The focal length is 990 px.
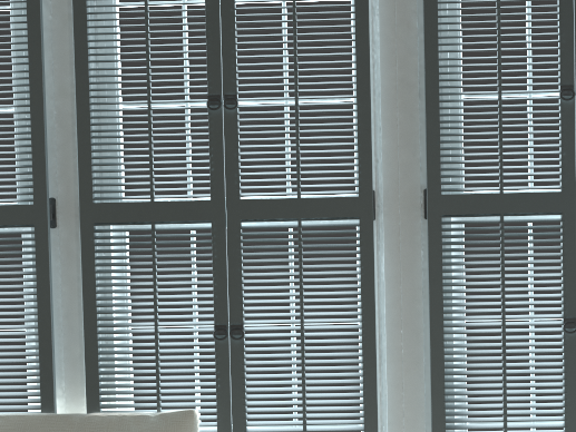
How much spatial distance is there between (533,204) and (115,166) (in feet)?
4.08

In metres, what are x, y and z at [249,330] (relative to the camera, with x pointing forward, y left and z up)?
(2.90, 0.11, -0.34)

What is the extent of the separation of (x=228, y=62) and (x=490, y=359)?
1151 mm

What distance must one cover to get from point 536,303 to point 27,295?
1.53 m

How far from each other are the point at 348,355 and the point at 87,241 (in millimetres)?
837

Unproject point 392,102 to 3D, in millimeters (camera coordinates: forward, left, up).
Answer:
(2928, -310, 333)

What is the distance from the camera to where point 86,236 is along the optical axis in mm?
2938

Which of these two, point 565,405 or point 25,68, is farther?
point 25,68

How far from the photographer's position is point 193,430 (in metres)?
2.85

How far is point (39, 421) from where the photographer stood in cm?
288

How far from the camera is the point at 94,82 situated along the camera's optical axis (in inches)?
116

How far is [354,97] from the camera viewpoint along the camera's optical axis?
2.88 metres

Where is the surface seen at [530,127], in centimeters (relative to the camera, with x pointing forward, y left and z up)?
(291, -72, 26)

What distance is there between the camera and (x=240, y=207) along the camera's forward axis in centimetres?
290

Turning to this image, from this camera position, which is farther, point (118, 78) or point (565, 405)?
point (118, 78)

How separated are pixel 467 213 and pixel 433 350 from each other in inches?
16.2

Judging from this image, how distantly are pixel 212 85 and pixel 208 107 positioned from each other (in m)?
0.07

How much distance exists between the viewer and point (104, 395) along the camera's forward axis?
3.00 m

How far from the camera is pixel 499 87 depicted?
9.33 ft

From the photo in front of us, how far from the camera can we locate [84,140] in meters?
2.94
